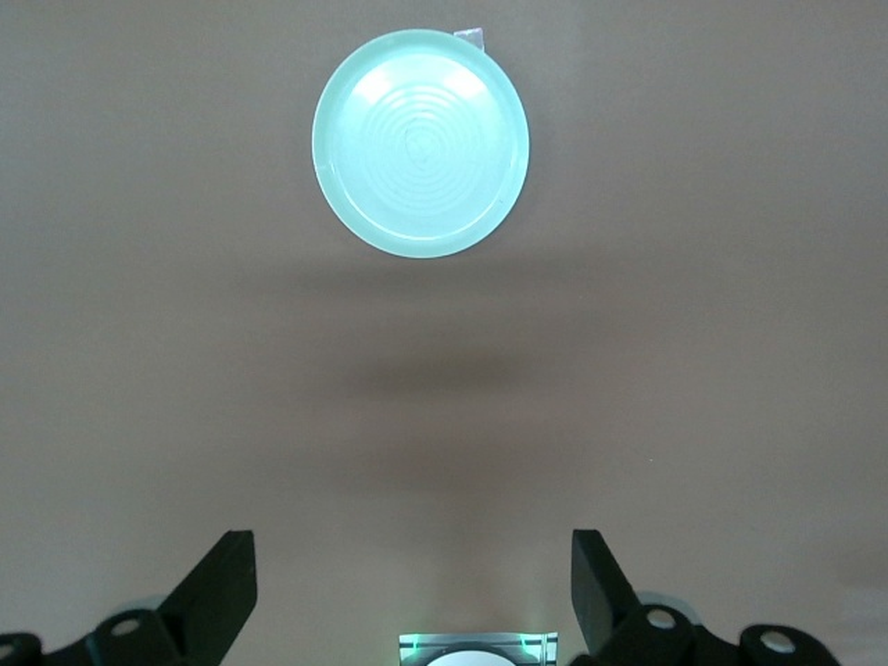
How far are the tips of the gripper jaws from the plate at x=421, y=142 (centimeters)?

approximately 38.2 centimeters

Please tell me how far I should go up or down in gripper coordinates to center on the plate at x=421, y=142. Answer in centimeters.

20.6 centimeters up

